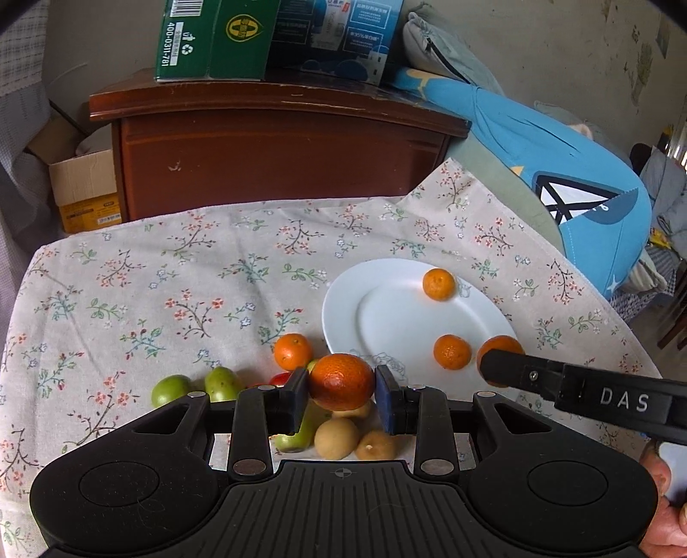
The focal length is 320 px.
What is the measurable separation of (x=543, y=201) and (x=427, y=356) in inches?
9.72

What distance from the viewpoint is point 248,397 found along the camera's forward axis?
3.78 inches

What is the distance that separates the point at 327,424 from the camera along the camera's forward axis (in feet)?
0.632

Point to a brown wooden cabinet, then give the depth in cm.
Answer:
(279, 155), 35.3 cm

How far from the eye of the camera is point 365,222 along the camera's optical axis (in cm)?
42.9

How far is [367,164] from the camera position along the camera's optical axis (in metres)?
0.415

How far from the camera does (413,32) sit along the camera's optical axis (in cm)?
39.8

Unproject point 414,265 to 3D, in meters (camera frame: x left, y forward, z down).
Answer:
(-0.081, 0.362, -0.035)

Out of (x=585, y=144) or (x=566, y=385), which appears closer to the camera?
(x=566, y=385)

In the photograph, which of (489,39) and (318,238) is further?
(489,39)

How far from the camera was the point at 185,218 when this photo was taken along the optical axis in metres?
0.338

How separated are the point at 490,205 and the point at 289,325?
0.310m

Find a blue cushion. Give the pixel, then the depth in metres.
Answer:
[579, 192], 0.286 metres

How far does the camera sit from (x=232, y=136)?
0.308 metres

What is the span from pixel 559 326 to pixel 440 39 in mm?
479

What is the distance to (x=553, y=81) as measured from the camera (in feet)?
2.642

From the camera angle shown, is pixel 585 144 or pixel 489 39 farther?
pixel 489 39

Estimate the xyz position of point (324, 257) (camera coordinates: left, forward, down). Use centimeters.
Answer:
(2.2, 35.6, -4.4)

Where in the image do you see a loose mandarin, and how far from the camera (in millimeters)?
(293, 352), 232 millimeters

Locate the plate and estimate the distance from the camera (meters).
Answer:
(344, 308), 0.291 meters

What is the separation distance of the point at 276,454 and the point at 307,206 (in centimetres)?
31.6
